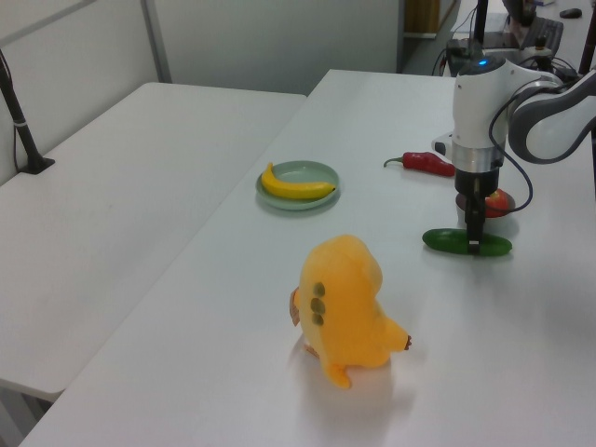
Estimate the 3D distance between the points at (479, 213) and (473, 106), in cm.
19.3
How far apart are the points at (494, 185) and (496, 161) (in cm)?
5.6
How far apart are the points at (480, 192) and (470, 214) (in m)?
0.042
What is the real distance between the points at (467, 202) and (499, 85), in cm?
23.4
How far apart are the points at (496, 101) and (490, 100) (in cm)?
1.2
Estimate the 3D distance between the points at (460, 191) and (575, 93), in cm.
27.1
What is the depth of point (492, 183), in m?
0.987
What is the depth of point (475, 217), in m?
0.989
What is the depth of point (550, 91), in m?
0.848
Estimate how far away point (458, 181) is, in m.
1.008
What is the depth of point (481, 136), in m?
0.927
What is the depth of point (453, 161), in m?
0.990
